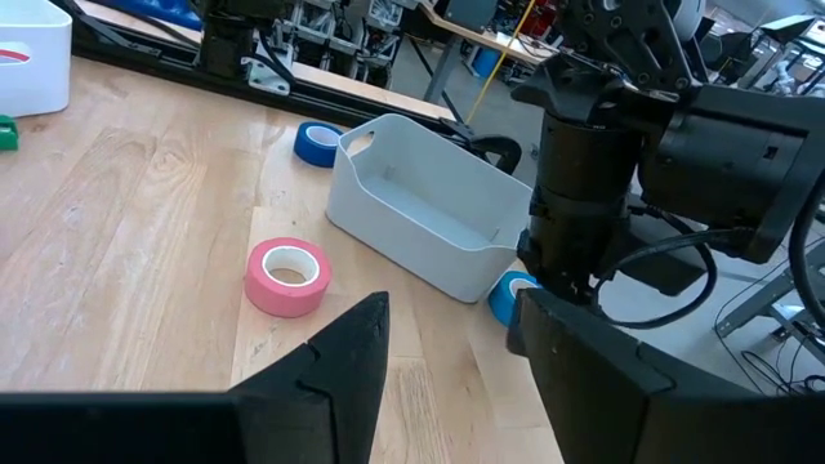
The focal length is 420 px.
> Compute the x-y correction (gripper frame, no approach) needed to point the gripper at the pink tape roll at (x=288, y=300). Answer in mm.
103 to the left, 95 down
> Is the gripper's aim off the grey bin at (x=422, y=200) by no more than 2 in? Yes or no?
No.
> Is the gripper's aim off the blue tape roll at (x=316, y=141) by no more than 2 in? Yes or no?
No.
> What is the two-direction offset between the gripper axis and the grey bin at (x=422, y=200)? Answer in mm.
3 to the left, 83 down
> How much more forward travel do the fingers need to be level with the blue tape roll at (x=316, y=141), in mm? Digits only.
383
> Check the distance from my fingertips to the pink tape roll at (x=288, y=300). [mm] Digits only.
218
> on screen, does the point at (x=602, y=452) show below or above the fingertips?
Below.
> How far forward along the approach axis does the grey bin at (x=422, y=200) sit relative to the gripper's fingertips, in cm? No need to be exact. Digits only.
39
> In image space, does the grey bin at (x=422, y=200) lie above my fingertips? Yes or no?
Yes.
